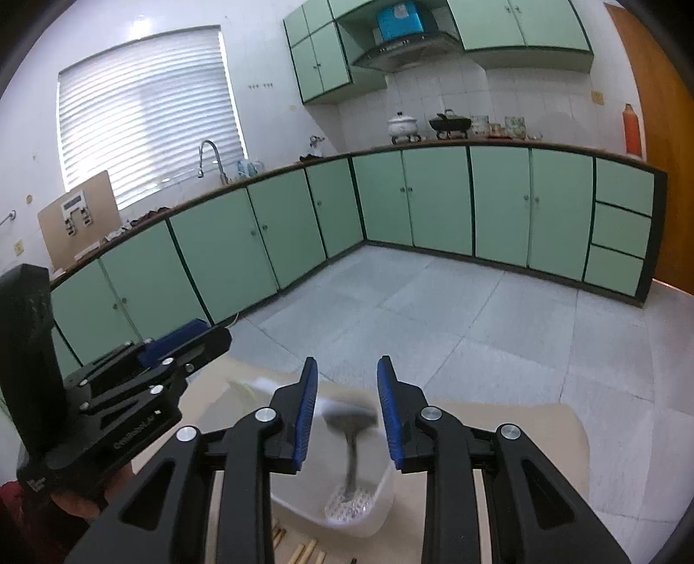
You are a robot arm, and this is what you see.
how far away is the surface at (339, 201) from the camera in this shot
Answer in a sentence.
From the viewpoint of this photo, the surface at (339, 201) is 1.90 meters away.
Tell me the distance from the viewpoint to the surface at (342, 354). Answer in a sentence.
The distance from the camera to the surface at (342, 354) is 1.13 meters.
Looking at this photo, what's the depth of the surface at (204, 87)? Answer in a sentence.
In this image, the depth of the surface at (204, 87) is roughly 1.35 meters.
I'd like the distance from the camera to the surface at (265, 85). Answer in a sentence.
The distance from the camera to the surface at (265, 85) is 1.67 meters.
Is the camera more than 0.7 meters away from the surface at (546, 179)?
yes
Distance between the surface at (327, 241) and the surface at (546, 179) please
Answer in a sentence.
The distance separating the surface at (327, 241) and the surface at (546, 179) is roughly 1.49 meters.
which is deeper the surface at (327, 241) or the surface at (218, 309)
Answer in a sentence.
Between the surface at (327, 241) and the surface at (218, 309), the object deeper in the scene is the surface at (327, 241).
